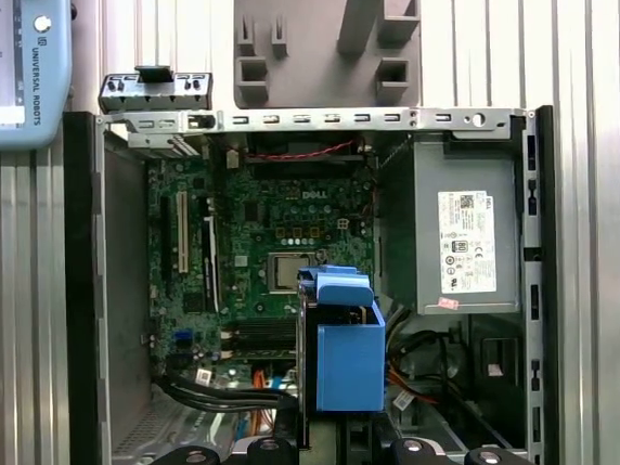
<question>depth of the motherboard located at (276, 241)</question>
<answer>46.3 cm</answer>
<question>Need depth of the disk located at (343, 353) from the camera.</question>
<answer>12.1 cm</answer>
<question>Does the point at (367, 126) lie beyond 56 cm of the camera?</question>
<answer>no</answer>
<question>what depth is the point at (306, 64) at</question>
<answer>48.1 cm</answer>
<question>What's the camera depth reading for the point at (430, 409)?</question>
<answer>41.7 cm</answer>
